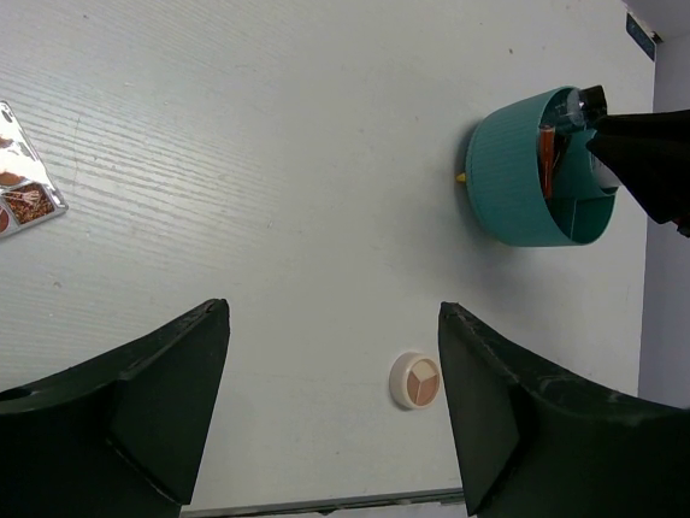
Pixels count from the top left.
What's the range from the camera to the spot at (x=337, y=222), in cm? 39.0
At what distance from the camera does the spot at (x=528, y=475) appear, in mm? 74
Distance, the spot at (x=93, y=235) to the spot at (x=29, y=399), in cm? 24.0
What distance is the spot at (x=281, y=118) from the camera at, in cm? 36.2
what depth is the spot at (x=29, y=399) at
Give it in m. 0.071
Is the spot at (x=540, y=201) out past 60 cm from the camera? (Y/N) N
